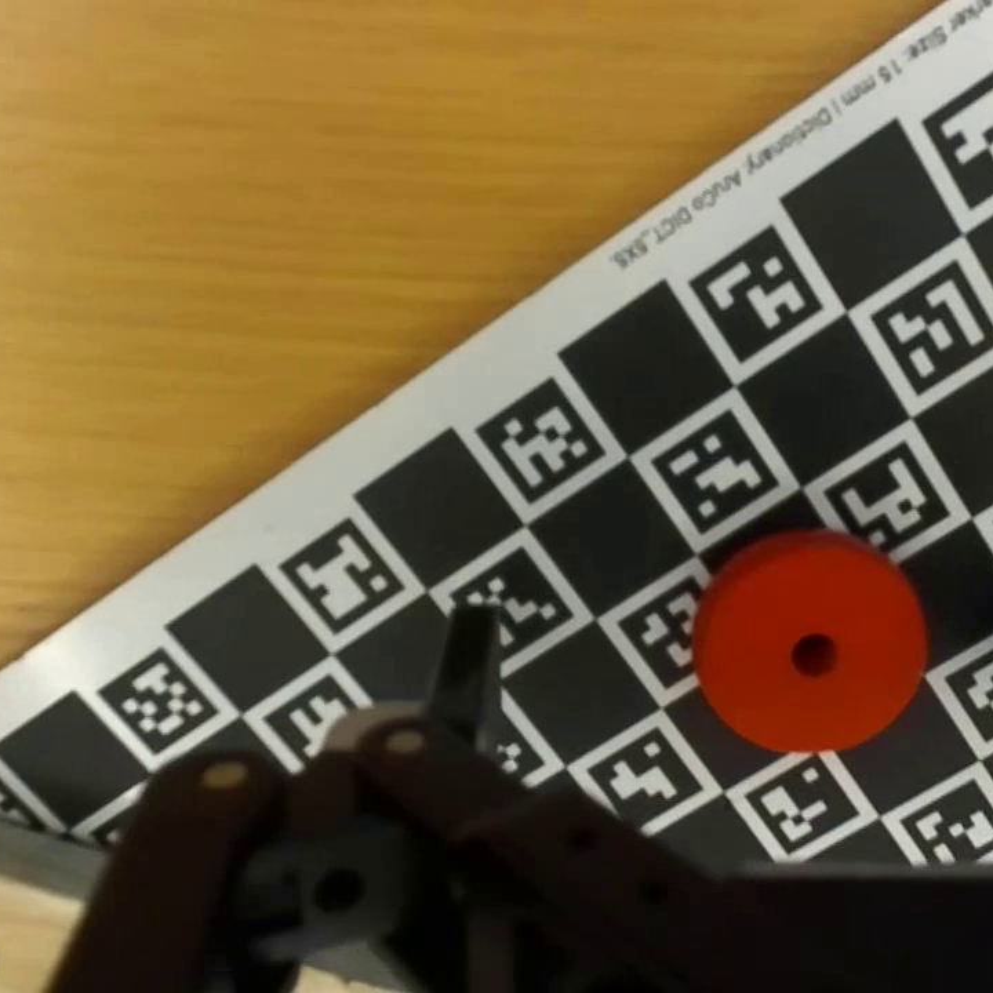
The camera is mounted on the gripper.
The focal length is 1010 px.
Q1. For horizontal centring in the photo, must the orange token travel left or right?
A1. Left.

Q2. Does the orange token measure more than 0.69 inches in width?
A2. Yes.

